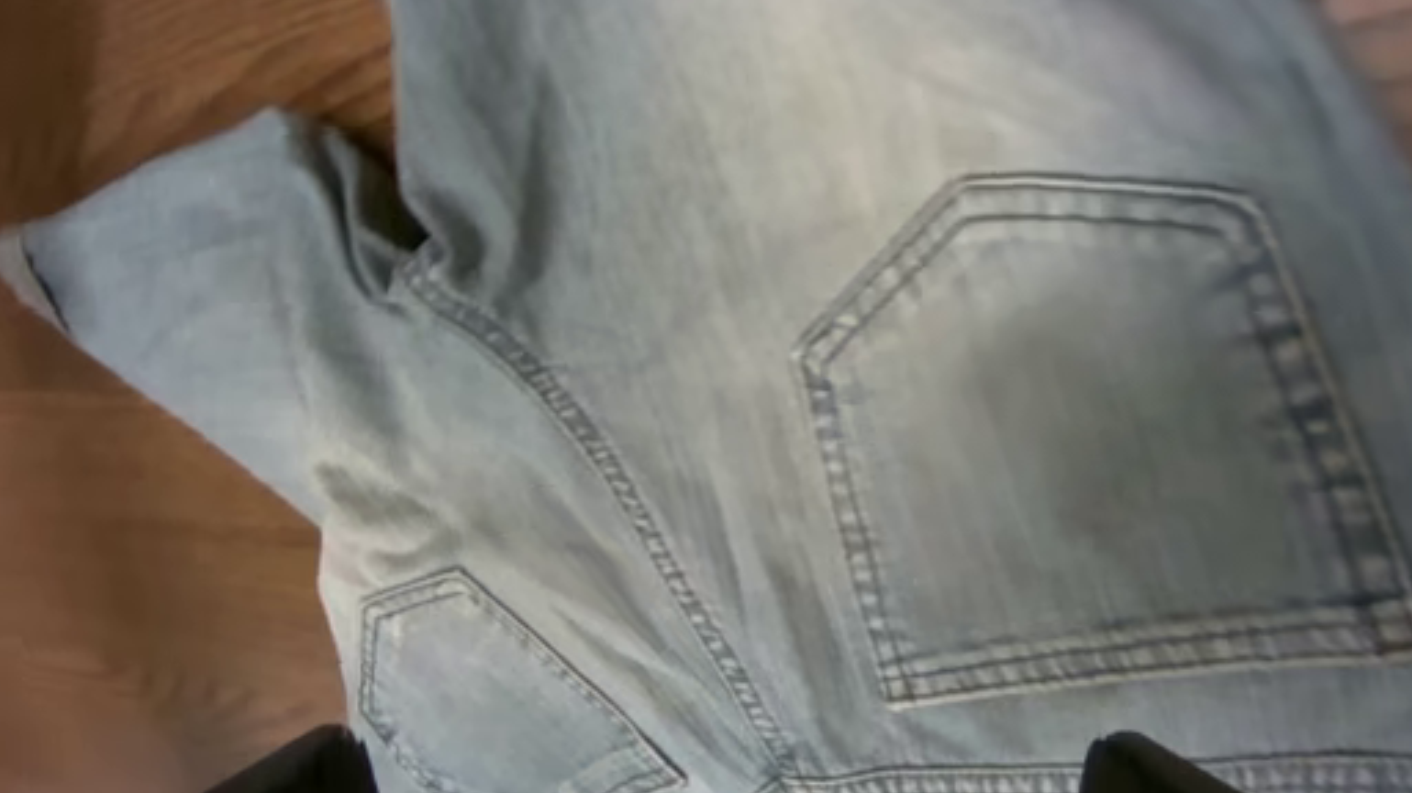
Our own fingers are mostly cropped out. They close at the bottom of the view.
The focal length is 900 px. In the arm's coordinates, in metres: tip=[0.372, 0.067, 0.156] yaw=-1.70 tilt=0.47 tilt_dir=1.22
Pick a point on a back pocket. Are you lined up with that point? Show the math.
Back pocket: at (1105, 441)
Going straight down, the gripper lands at: (1008, 406)
Gap right in the picture ~ 0.025 m
Gap up in the picture ~ -0.006 m
Picture right, in the arm's axes = (cos(yaw), sin(yaw)) = (cos(-1.70), sin(-1.70)) = (-0.129, -0.992)
Picture up, in the arm's axes = (-sin(yaw), cos(yaw)) = (0.992, -0.129)
Move = gap right * picture right + gap up * picture up = 0.025 * (-0.129, -0.992) + (-0.006) * (0.992, -0.129) = (-0.009, -0.024) m
Target = tip + move = (0.372, 0.067) + (-0.009, -0.024) = (0.363, 0.043) m
Distance to move = sqrt((-0.009)**2 + (-0.024)**2) = 0.026 m
Lined up (within 0.02 m)? 0.026 >= 0.02, so no
